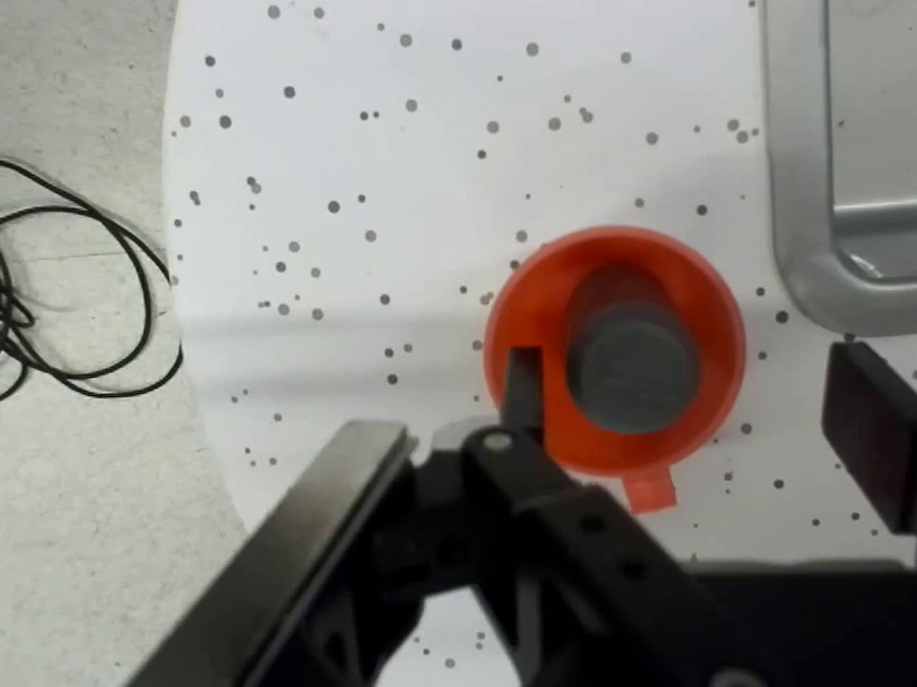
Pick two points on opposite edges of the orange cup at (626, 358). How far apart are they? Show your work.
Actual size ≈ 5.8 cm
Edge pixels: (504, 285), (725, 418)
Size in pixels = √((725 − 504)² + (418 − 285)²) = 258 px
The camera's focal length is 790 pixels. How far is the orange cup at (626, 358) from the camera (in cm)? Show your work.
Distance from the camera = focal length × actual size / size in pixels = 790 × 5.8 / 258 = 17.8 cm
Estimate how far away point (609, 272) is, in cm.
17.5
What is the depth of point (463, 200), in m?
0.211
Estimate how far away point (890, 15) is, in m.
0.256
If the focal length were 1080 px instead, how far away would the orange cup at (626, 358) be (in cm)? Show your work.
Distance from the camera = focal length × actual size / size in pixels = 1080 × 5.8 / 258 = 24.3 cm
